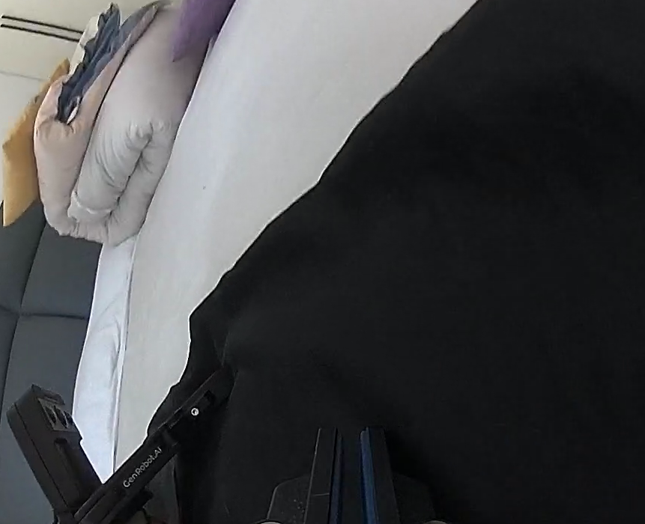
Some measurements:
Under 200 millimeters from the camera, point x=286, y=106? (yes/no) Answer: no
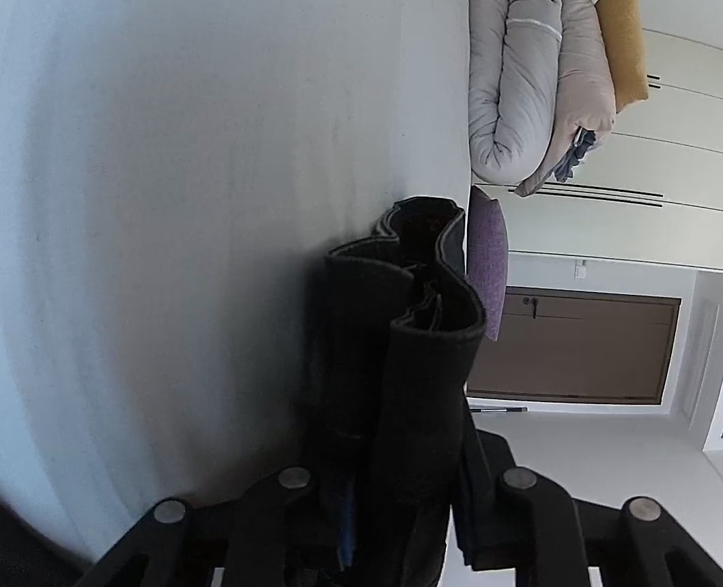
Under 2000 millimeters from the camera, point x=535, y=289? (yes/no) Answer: no
